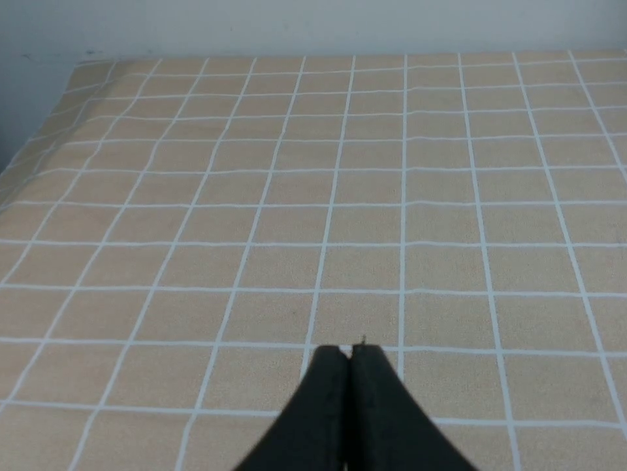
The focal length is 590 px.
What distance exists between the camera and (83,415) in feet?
0.930

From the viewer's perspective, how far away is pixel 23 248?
384mm

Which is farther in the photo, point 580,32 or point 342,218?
point 580,32

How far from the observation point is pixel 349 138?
0.448m

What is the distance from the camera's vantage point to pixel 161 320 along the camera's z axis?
325 millimetres

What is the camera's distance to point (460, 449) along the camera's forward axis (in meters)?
0.249

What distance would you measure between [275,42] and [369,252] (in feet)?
1.004

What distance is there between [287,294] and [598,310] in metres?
0.164

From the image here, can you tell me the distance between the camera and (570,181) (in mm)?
380

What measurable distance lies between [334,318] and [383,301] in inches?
1.15

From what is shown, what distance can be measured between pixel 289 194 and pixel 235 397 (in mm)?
160

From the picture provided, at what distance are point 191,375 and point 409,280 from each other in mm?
127

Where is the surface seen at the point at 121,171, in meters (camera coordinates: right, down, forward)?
(-0.141, -0.047, 0.443)

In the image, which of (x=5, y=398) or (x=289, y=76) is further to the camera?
(x=289, y=76)

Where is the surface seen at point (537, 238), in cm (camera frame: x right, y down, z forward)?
(13.2, 0.2, 34.3)

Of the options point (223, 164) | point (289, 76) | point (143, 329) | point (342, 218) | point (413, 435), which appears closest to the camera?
point (413, 435)

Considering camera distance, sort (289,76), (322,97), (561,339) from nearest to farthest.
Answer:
(561,339), (322,97), (289,76)

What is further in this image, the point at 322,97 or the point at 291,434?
the point at 322,97

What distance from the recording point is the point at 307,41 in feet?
1.865

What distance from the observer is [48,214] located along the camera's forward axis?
1.347 ft

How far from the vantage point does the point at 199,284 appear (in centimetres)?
34.3

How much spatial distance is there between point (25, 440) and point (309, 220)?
0.638 feet

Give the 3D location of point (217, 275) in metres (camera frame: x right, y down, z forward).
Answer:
(-0.056, 0.024, 0.347)
